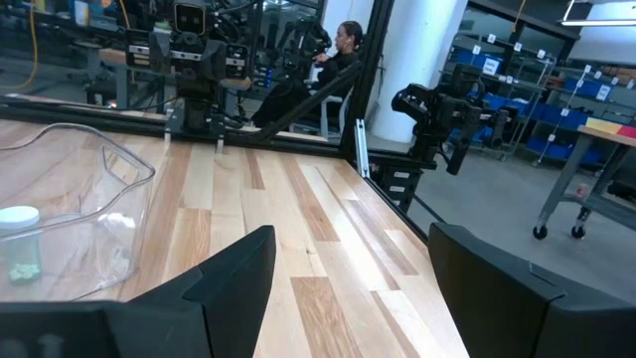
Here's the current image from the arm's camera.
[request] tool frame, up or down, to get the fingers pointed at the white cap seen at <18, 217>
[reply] down
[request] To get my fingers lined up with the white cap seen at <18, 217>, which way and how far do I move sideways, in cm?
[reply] left: 25.6
